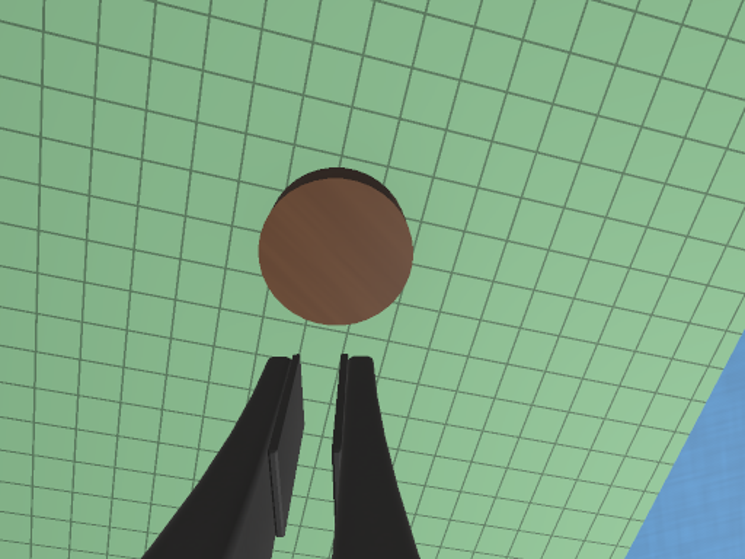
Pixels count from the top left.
For point 729,67, what's the left/right correction for the gripper? Reply in plain English.
My estimate is 12.6 cm to the right.
What left-right and up-down translation of the end effector aligns it with point 492,421, leaving depth alone? Reply in plain English.
Go 5.9 cm to the right and 7.3 cm down.
Are the gripper and point 329,185 aligned to within 5 cm?
yes
distance from camera to point 329,185? Reply in plain English.
Depth: 16.4 cm.
Is my end effector aligned on the cylinder inside 2 cm?
yes
on the wrist cam picture how far up or down is point 729,67 from where the fingers aim
Reply in plain English.
A correction of 6.1 cm up.
